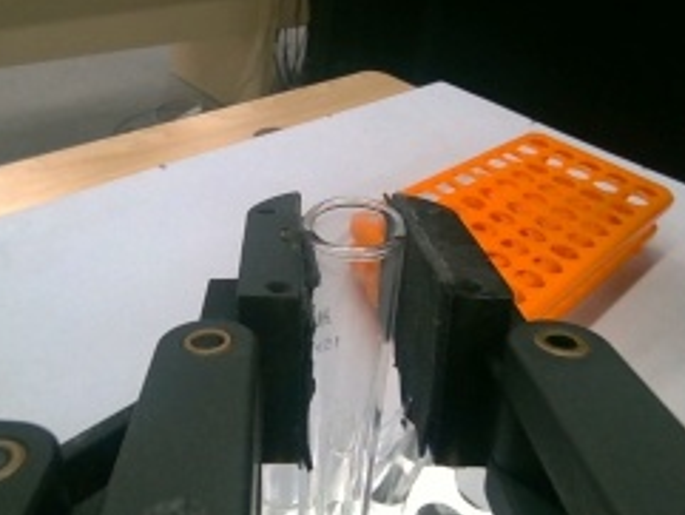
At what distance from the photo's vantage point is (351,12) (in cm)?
153.0

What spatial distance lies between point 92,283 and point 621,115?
113.6 cm

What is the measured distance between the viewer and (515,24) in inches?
52.62

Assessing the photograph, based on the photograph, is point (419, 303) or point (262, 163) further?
point (262, 163)

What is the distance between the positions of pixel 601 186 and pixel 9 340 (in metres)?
0.419

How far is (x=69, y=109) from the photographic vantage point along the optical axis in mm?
1911

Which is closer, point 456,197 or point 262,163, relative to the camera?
point 456,197

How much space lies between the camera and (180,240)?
418mm

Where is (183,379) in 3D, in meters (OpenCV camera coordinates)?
(-0.017, 0.013, 0.066)

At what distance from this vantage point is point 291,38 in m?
1.947

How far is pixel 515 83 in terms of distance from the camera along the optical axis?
1.377 metres

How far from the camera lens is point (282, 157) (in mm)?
538

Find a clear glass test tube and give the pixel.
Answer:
(351,337)

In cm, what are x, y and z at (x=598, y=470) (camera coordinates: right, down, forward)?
(2.2, 1.9, 5.7)

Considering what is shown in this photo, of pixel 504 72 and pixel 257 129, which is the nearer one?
pixel 257 129

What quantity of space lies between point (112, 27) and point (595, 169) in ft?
4.788

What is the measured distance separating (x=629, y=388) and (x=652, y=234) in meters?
0.467

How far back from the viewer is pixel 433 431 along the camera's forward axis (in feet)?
0.287
